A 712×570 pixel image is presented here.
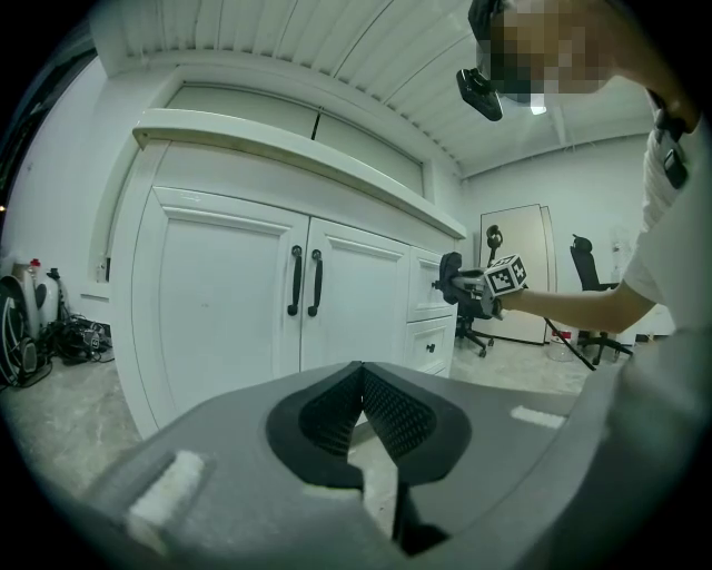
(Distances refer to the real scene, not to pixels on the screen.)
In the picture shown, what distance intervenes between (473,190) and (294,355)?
3.505 meters

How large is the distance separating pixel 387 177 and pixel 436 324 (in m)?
0.480

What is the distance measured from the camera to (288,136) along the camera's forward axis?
228mm

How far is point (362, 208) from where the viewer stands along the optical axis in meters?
0.359

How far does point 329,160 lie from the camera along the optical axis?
10.81 inches

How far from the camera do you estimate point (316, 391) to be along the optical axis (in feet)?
0.236

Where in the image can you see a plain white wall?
(534, 178)

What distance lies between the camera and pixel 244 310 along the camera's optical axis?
235 millimetres

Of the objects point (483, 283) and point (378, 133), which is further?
point (378, 133)

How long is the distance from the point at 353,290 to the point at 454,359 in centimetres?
118.9

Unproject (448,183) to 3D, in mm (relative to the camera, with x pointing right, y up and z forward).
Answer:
(1497, 1614, 2338)

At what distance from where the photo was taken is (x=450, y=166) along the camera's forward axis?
2.319 metres

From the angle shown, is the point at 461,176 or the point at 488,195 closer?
the point at 488,195

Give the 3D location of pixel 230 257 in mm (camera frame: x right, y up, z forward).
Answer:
(-197, 36, 224)

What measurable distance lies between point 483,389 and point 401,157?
8.987 feet

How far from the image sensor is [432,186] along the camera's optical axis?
84.55 inches

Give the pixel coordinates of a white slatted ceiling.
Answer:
[356, 57]

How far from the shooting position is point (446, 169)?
2.323 metres

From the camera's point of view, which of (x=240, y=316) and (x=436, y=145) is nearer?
(x=240, y=316)
